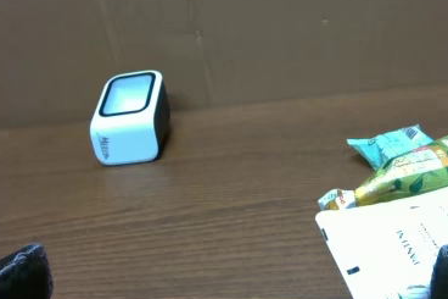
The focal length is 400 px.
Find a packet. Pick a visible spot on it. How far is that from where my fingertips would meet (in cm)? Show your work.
Where the fingertips would meet: at (237, 266), depth ≈ 9.5 cm
Packet: at (379, 148), depth ≈ 40.8 cm
Ahead = object depth - fingertip depth = 40.8 - 9.5 = 31.3 cm
Right of the fingertips ≈ 14.6 cm
Down from the fingertips ≈ -0.7 cm
Distance = sqrt(ahead^2 + right^2 + down^2) = sqrt(31.3^2 + 14.6^2 + (-0.7)^2) = 34.5 cm
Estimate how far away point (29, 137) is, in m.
0.677
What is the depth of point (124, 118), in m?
0.510
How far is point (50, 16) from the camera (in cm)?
63.6
